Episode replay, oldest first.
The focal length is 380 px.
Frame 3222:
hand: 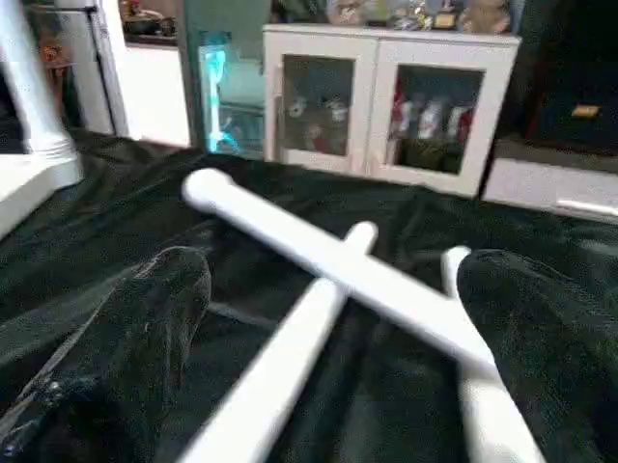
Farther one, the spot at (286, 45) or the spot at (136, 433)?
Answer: the spot at (286, 45)
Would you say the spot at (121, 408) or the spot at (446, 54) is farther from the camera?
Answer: the spot at (446, 54)
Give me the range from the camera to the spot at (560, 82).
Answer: roughly 0.911 m
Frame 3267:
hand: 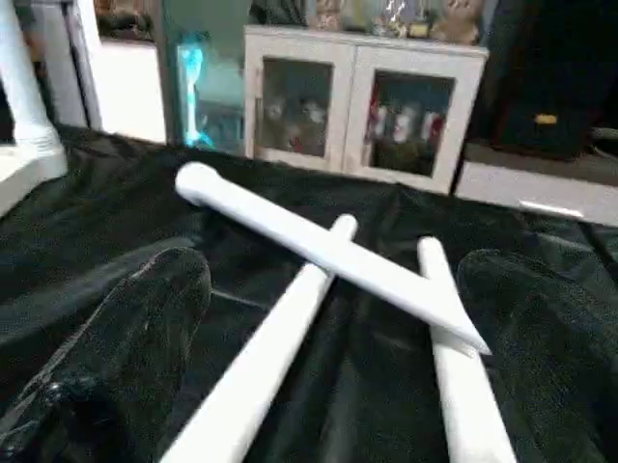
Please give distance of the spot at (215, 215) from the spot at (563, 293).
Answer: roughly 0.375 m
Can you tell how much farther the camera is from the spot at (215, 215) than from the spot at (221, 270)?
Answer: roughly 0.084 m
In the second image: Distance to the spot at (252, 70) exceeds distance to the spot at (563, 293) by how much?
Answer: roughly 1.058 m
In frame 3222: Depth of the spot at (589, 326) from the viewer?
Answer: roughly 0.067 m
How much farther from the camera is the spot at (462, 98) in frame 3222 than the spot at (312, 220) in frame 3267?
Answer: 0.599 m
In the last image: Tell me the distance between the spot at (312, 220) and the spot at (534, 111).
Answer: roughly 0.882 m
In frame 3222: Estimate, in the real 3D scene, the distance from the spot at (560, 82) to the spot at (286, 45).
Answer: roughly 0.707 m
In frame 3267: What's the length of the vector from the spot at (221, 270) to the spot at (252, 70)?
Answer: roughly 0.959 m
